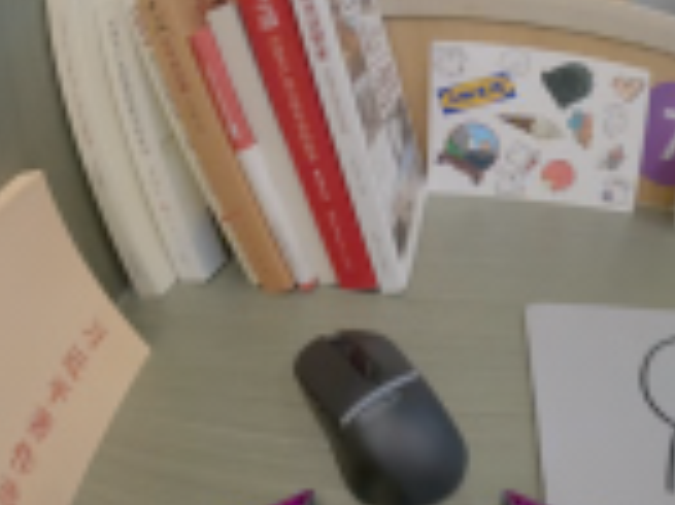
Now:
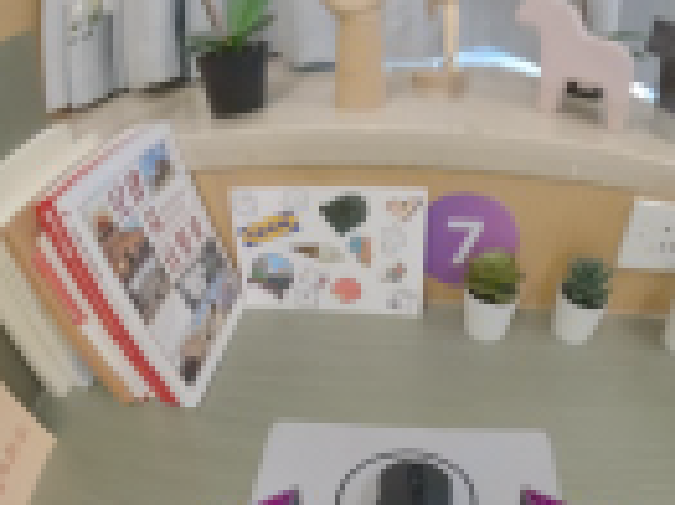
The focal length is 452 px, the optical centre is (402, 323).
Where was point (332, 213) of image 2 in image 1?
[554, 83]
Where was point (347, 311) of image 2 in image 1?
[556, 201]
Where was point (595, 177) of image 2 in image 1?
out of view
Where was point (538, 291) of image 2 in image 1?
out of view
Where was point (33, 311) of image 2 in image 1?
[146, 148]
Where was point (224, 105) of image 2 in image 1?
out of view
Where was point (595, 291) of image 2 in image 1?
out of view
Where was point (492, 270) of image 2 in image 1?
out of view
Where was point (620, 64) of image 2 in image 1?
out of view
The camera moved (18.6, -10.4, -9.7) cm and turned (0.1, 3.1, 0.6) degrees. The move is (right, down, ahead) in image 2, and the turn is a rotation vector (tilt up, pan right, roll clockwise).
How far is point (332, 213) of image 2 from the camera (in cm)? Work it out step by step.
Match in image 1: (554, 83)
Lens distortion: too large to triangulate
Estimated depth ~ 45.1 cm
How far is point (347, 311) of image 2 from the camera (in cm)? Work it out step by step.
Match in image 1: (556, 201)
Lens distortion: too large to triangulate
Estimated depth ~ 51.5 cm
